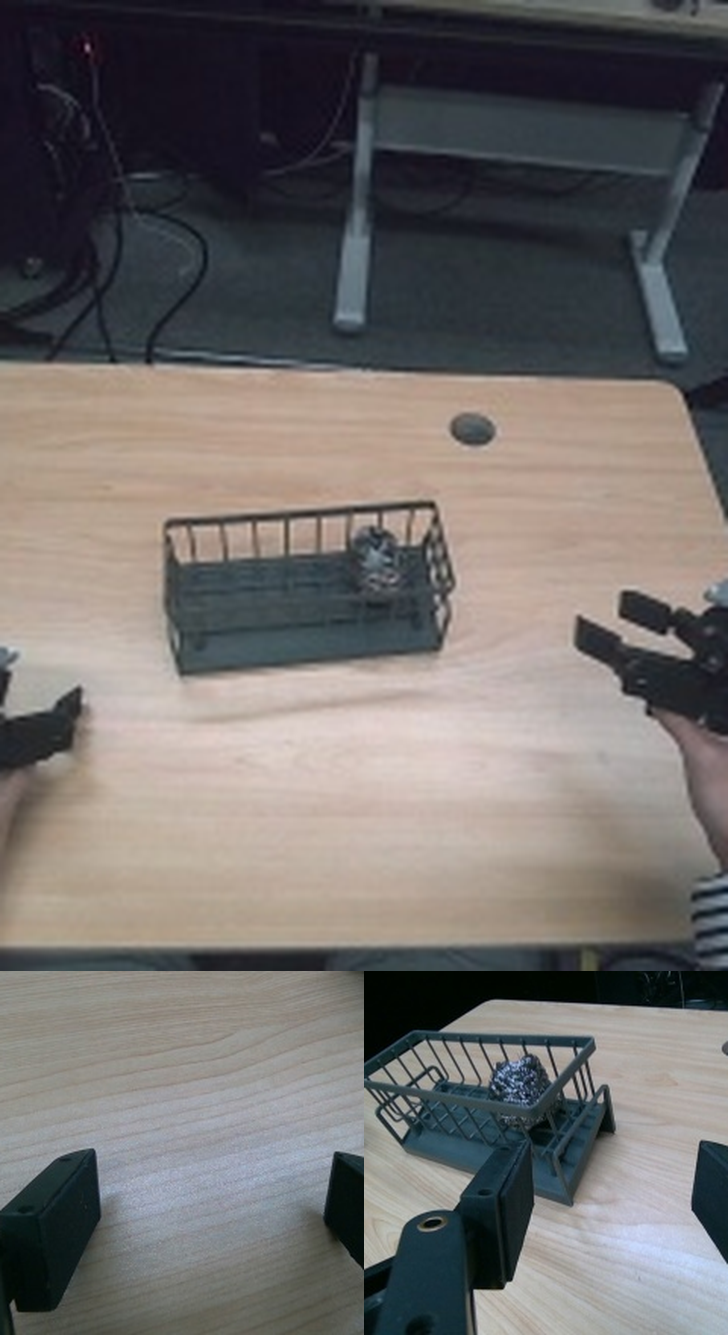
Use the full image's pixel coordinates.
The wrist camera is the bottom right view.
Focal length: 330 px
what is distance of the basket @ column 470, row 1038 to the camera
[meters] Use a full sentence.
Looking through the camera, the basket @ column 470, row 1038 is about 0.331 m away.
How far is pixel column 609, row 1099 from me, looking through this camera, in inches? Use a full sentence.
From the viewpoint of this photo, pixel column 609, row 1099 is 11.4 in away.
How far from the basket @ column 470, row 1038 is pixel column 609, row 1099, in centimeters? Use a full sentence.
A string stretched from pixel column 609, row 1099 to the basket @ column 470, row 1038 would measure 14.9 cm.
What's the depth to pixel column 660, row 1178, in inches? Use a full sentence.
Along the camera's viewing axis, pixel column 660, row 1178 is 10.5 in out.
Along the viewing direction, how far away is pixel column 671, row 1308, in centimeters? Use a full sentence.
In camera coordinates, pixel column 671, row 1308 has a depth of 19.6 cm.
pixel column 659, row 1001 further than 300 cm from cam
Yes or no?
no
